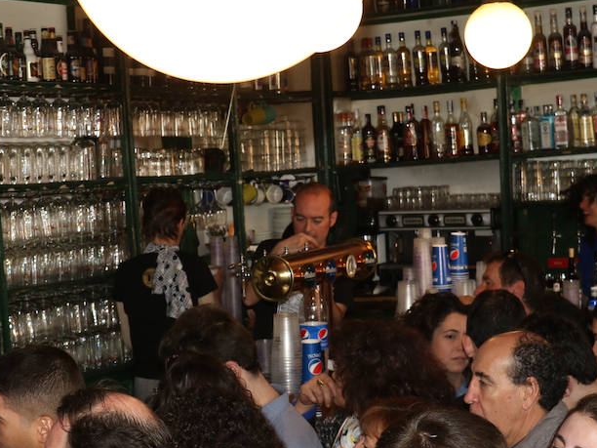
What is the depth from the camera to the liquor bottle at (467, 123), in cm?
795.7
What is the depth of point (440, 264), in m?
5.562
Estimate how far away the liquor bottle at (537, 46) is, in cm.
759.8
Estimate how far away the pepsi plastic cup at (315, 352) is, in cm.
421.5
